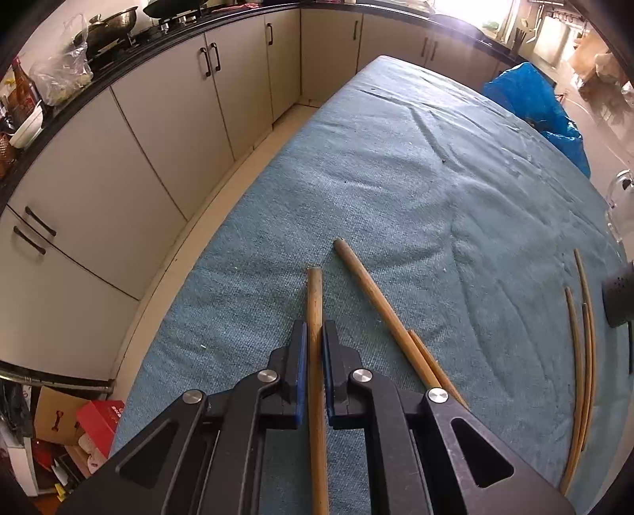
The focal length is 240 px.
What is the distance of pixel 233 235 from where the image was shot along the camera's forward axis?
0.149 meters

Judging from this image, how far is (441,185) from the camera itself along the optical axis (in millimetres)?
180

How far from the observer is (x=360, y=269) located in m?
0.139

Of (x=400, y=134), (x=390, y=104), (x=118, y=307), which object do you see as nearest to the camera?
(x=400, y=134)

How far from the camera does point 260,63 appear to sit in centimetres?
83.4

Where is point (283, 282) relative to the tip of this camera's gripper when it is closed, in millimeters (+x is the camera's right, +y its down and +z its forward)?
(-18, -25, 8)

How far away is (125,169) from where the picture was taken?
1.711 feet

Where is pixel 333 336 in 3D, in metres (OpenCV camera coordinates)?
(0.008, 0.031, 0.103)

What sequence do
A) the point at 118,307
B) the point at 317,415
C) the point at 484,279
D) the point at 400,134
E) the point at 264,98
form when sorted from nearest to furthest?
the point at 317,415
the point at 484,279
the point at 400,134
the point at 118,307
the point at 264,98

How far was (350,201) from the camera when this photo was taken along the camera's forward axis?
0.165m

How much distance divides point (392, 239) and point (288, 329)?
0.088m

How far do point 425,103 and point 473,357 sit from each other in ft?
0.998

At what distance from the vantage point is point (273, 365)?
8.8 cm

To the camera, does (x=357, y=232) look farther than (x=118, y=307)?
No

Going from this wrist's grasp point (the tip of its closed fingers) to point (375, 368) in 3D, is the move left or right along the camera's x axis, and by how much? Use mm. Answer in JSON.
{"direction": "right", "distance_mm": 33}

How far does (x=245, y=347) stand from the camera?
12.2 centimetres

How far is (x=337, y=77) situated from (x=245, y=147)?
2.413 feet

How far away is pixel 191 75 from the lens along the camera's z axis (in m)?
0.558

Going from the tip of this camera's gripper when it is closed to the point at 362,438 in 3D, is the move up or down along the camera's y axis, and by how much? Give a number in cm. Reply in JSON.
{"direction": "down", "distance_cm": 5.8}

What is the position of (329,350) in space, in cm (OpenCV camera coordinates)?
(0.6, 3.4, 9.3)

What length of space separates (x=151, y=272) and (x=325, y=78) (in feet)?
4.751

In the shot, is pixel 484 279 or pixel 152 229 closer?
pixel 484 279

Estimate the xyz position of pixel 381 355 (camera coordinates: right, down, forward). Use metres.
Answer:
(0.037, 0.050, 0.124)

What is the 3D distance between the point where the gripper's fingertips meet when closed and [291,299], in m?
0.021

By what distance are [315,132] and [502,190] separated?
0.649ft

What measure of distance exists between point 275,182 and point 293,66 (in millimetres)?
1458

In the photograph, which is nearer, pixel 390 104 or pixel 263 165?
pixel 390 104
